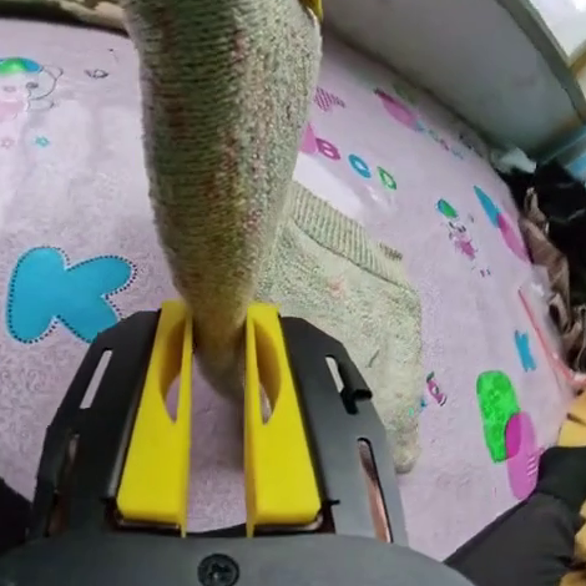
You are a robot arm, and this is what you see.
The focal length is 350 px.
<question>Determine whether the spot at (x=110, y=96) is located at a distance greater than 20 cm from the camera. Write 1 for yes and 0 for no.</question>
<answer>1</answer>
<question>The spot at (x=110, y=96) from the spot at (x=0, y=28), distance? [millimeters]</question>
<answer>Roughly 290 mm in a straight line.</answer>
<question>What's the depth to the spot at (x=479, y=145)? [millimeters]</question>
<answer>Roughly 1329 mm from the viewpoint.</answer>
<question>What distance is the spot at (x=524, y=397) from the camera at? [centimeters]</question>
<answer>It's about 65.0 cm away.</answer>
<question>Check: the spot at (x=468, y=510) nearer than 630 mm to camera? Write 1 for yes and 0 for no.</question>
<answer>1</answer>
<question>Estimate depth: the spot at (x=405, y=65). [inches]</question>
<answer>The depth is 45.5 in.</answer>
